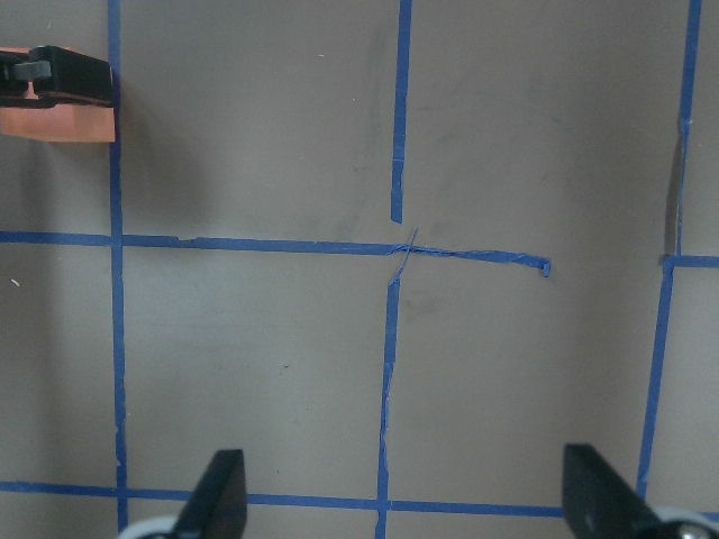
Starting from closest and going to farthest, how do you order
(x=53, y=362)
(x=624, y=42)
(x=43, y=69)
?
(x=43, y=69)
(x=624, y=42)
(x=53, y=362)

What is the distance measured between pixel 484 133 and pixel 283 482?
359 mm

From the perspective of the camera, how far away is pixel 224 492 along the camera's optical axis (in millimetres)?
125

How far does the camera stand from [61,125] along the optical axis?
1.257 ft

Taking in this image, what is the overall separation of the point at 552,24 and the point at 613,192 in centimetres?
14.7

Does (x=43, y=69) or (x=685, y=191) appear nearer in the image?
(x=43, y=69)

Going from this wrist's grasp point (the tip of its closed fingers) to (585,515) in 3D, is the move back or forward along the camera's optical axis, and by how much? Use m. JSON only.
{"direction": "back", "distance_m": 0.030}

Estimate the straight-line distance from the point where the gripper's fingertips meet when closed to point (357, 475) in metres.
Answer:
0.344

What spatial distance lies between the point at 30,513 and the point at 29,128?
1.178ft

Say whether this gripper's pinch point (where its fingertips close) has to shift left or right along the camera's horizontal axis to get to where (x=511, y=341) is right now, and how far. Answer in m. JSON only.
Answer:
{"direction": "right", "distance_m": 0.120}

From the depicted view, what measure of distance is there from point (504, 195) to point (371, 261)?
12.6cm

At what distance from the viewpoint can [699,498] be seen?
0.474 metres

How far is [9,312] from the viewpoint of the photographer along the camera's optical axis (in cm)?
46.5

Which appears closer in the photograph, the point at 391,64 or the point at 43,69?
the point at 43,69

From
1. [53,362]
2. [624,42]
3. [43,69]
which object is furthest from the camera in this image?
[53,362]

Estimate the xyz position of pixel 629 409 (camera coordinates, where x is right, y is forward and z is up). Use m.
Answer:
(0.240, 0.464, -0.123)

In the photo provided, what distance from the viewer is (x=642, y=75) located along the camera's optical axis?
1.396 feet

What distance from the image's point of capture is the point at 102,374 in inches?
18.53

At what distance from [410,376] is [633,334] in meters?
0.198

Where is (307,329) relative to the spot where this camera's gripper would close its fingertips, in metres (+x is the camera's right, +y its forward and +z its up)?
(-0.060, 0.301, 0.006)

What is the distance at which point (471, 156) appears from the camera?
0.438 meters

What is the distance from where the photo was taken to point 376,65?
0.430 meters

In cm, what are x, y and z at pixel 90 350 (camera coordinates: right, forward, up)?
(-24.3, 46.8, -7.1)

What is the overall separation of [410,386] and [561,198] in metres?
0.209

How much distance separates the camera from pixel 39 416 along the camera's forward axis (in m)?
0.477

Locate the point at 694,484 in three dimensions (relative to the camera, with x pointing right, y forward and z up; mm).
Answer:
(305, 473, -195)

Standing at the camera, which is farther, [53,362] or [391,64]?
[53,362]
